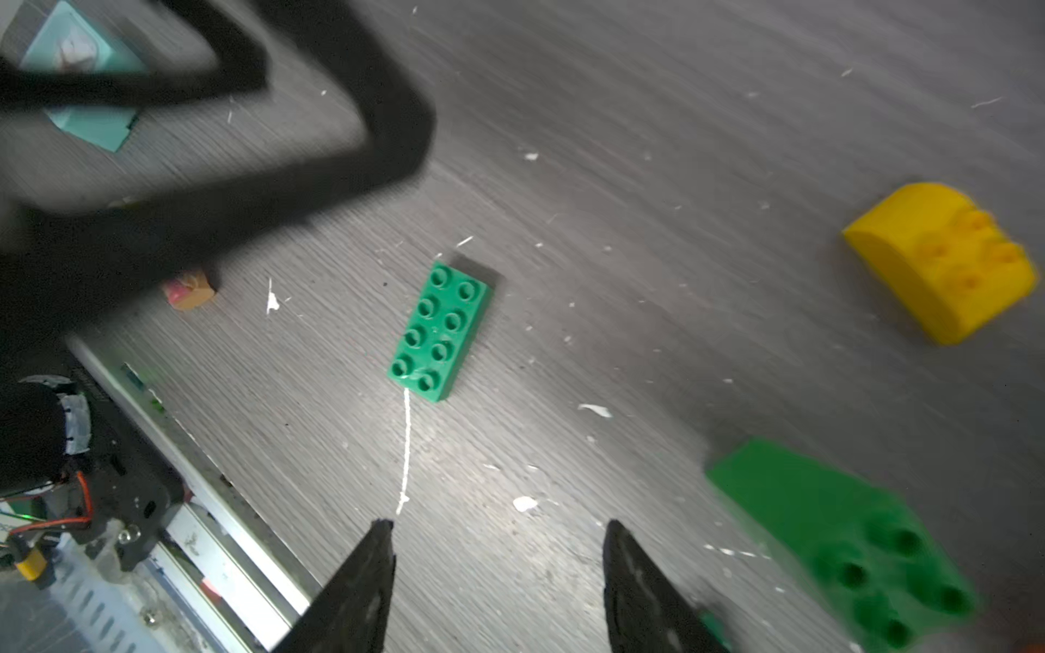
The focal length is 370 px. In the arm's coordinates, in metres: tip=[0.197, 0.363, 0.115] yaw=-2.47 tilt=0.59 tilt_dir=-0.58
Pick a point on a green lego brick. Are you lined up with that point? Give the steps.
Green lego brick: pixel (455, 295)
Where the gripper would land: (546, 451)
Gap right in the image ≈ -0.044 m
Gap up in the image ≈ 0.075 m
Image right, in the arm's axes = (cos(yaw), sin(yaw)) = (cos(-2.47), sin(-2.47)) = (-0.783, -0.622)
Image up, in the arm's axes = (-sin(yaw), cos(yaw)) = (0.622, -0.783)
Move = gap right × image right + gap up × image up = -0.044 × (-0.783, -0.622) + 0.075 × (0.622, -0.783) = (0.081, -0.031) m
Goal = tip + move = (0.197, 0.363) + (0.081, -0.031) = (0.278, 0.332) m
Length of the move = √(0.081² + (-0.031)²) = 0.087 m
Lined up (within 0.02 m)? 0.087 ≥ 0.02, so no
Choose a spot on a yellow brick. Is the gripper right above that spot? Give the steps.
Yellow brick: pixel (927, 239)
Where the gripper would land: (546, 451)
Gap right in the image ≈ 0.158 m
Gap up in the image ≈ 0.090 m
Image right, in the arm's axes = (cos(yaw), sin(yaw)) = (cos(-2.47), sin(-2.47)) = (-0.783, -0.622)
Image up, in the arm's axes = (-sin(yaw), cos(yaw)) = (0.622, -0.783)
Move = gap right × image right + gap up × image up = 0.158 × (-0.783, -0.622) + 0.090 × (0.622, -0.783) = (-0.068, -0.169) m
Goal = tip + move = (0.197, 0.363) + (-0.068, -0.169) = (0.129, 0.194) m
Length of the move = √((-0.068)² + (-0.169)²) = 0.182 m
Lined up (within 0.02 m)? 0.182 ≥ 0.02, so no
